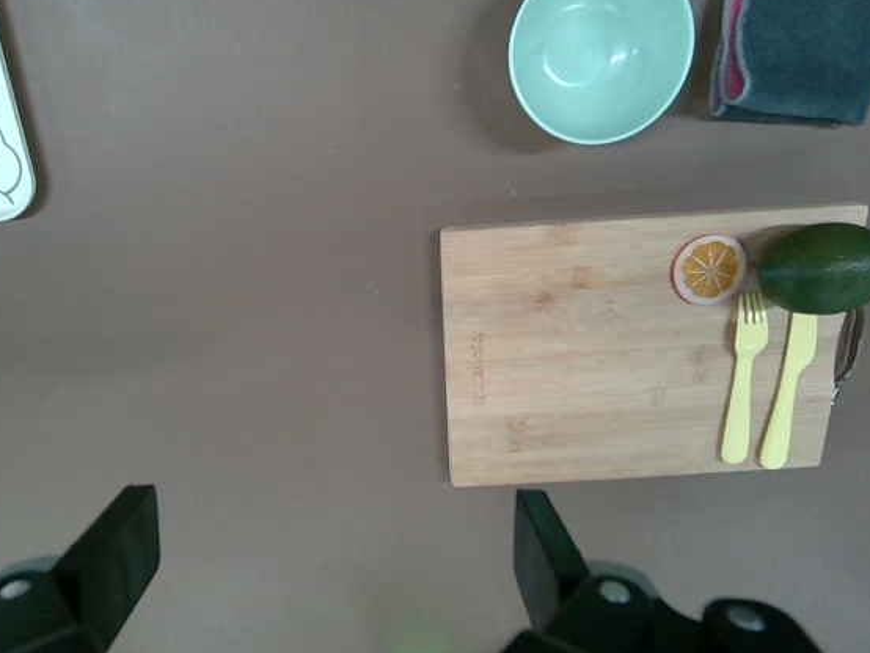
The wooden cutting board at (586, 374) reaches the green fruit at (820, 269) after moving, by the camera's directions, 0.134m right, 0.087m up and 0.091m back.
Left/right direction to push the green bowl at (603, 33) to the green fruit at (820, 269): right.
Toward the wooden cutting board at (586, 374), the orange slice at (709, 266) needs a camera-frame move of 0.085m left, 0.091m down and 0.036m forward.
For the green bowl at (603, 33) versus the green fruit at (820, 269) in the camera frame, the vertical direction is up.
